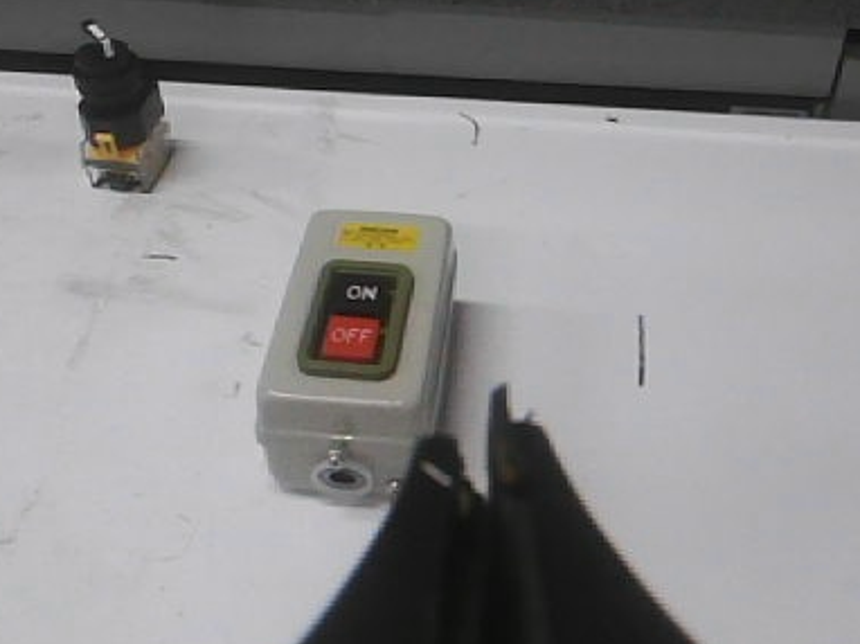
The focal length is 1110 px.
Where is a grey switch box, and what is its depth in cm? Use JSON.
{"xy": [359, 377], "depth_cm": 35.9}
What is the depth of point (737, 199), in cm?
50.9
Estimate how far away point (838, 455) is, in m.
0.399
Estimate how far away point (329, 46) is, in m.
0.570
